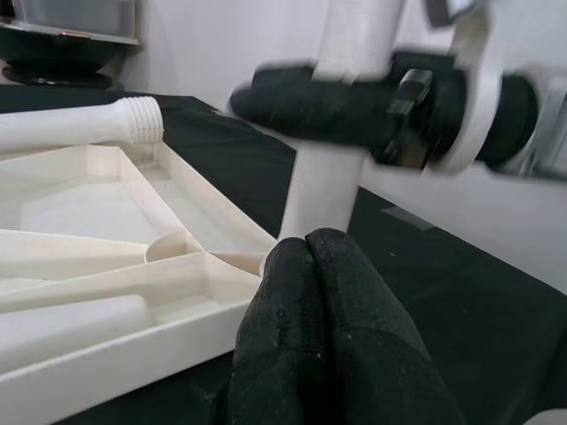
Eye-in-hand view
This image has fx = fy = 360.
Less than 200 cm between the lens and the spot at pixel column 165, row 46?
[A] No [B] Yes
[B] Yes
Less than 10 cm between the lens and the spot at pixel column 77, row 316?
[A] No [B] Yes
[A] No
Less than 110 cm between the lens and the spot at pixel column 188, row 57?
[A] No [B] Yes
[B] Yes
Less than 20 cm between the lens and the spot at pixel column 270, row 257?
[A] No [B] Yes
[B] Yes
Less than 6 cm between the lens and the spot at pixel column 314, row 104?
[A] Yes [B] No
[B] No
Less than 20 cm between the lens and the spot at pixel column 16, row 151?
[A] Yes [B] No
[B] No
